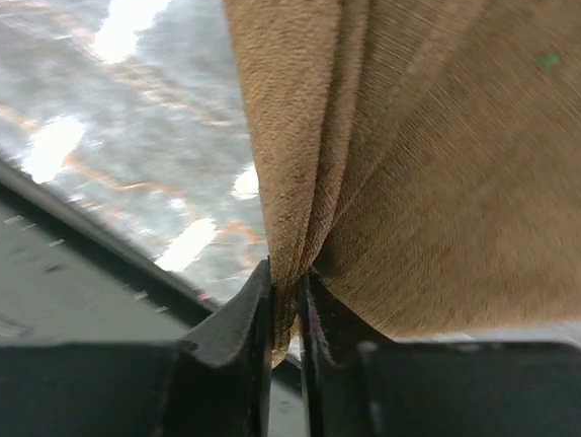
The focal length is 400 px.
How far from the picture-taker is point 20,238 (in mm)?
169

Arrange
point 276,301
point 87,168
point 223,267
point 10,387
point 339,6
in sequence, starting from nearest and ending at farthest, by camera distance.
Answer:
1. point 10,387
2. point 339,6
3. point 276,301
4. point 87,168
5. point 223,267

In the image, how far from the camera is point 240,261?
0.542ft

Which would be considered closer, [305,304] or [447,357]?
[447,357]

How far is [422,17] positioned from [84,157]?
0.122 metres

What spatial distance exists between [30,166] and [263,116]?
99 millimetres

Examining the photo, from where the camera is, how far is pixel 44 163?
148 millimetres

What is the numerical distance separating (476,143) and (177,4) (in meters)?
0.098

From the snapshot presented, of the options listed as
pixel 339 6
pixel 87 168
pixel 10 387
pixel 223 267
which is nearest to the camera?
pixel 10 387

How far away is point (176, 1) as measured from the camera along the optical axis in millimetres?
113

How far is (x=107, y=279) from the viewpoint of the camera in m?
0.178

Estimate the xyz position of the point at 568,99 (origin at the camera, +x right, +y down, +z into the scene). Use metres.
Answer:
(0.081, -0.035, 0.114)

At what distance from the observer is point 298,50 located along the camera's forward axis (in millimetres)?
100

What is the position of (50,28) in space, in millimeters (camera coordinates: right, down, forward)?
(-74, -58, 120)

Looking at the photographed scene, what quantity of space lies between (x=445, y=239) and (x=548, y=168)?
0.125 ft

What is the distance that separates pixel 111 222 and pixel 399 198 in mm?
113

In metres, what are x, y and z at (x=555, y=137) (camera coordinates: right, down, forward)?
(0.081, -0.025, 0.119)

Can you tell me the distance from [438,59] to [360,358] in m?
0.097

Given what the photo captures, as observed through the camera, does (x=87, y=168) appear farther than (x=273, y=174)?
Yes

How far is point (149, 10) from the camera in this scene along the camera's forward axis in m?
0.115

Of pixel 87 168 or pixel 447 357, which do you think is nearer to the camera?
pixel 447 357

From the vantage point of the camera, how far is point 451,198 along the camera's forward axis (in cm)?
12.6

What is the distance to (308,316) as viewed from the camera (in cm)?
9.4
